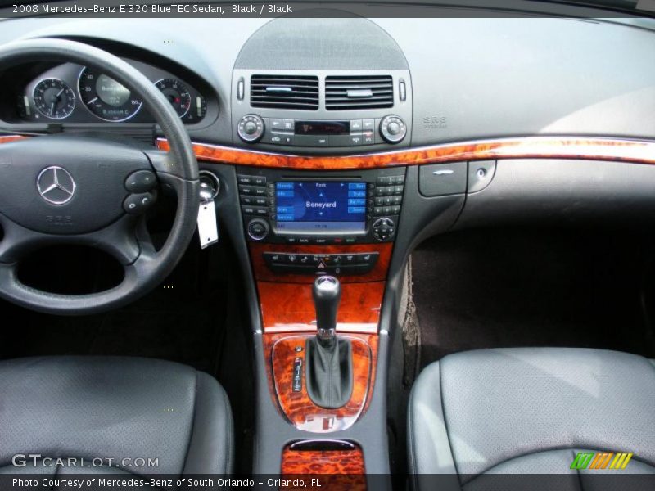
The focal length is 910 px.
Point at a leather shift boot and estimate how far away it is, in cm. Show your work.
Position in the image: (329, 373)
Edges: (314, 337), (332, 408)
Span in the image = √((332 - 314)² + (408 - 337)²) = 73 px
True span ≈ 11.6 cm
Depth = focal length × true span / span in the image = 910 × 11.6 / 73 = 144.6 cm
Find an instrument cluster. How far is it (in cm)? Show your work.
Position in the image: (102, 96)
Edges: (19, 96), (204, 97)
Span in the image = √((204 - 19)² + (97 - 96)²) = 185 px
True span ≈ 28.5 cm
Depth = focal length × true span / span in the image = 910 × 28.5 / 185 = 140.2 cm
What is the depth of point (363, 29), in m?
1.431
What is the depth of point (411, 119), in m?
1.408
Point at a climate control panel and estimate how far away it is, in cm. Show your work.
Position in the image: (322, 132)
Edges: (237, 130), (405, 132)
Span in the image = √((405 - 237)² + (132 - 130)²) = 168 px
True span ≈ 25.7 cm
Depth = focal length × true span / span in the image = 910 × 25.7 / 168 = 139.2 cm
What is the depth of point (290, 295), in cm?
154.3
